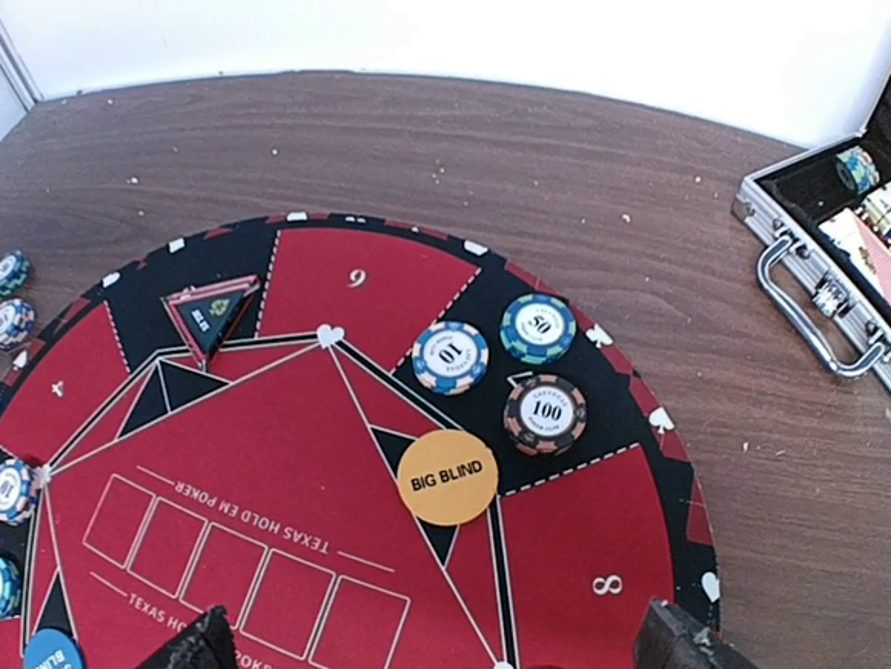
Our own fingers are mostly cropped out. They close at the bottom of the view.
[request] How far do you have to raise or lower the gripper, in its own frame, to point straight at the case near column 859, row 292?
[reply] 2.7 centimeters up
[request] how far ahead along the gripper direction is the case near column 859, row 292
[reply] 18.9 centimeters
